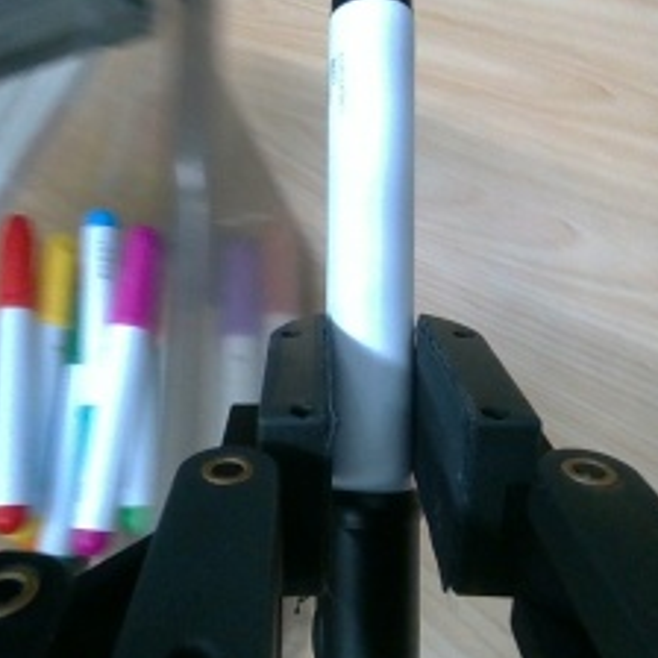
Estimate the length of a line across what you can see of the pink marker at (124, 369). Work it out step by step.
True span ≈ 13.4 cm
Opposite edges: (86, 552), (153, 230)
Apparent span = √((153 − 86)² + (552 − 230)²) = 329 px
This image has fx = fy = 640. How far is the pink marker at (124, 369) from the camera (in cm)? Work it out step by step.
Distance from the camera = focal length × true span / apparent span = 640 × 13.4 / 329 = 26.1 cm
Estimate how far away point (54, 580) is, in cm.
6.0
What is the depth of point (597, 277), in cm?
23.7
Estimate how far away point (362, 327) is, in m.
0.10
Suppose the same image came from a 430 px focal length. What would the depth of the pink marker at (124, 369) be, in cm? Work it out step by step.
Distance from the camera = focal length × true span / apparent span = 430 × 13.4 / 329 = 17.5 cm
